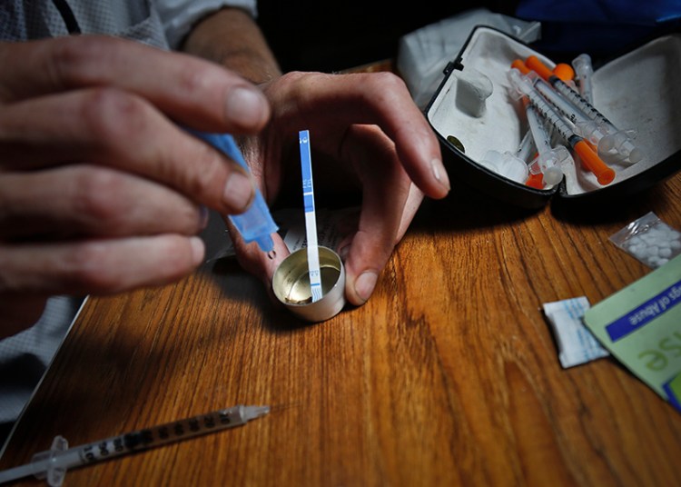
Camera distance of the orange syringe cap at pixel (594, 163)? In cm, please. Return JSON. Answer: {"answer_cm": 32.0}
In this picture, how far from the camera is the white alcohol wipe? In cm, please. Return JSON. Answer: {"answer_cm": 26.2}
Give me the range from the camera to point (508, 310). In cm, please. Return JSON. Answer: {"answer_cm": 27.7}
Camera-wise, point (130, 143) or point (603, 355), which is closer? Return JSON. Answer: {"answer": "point (130, 143)"}
What depth does the camera see point (613, 332) at? In cm, please. Return JSON. Answer: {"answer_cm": 25.8}
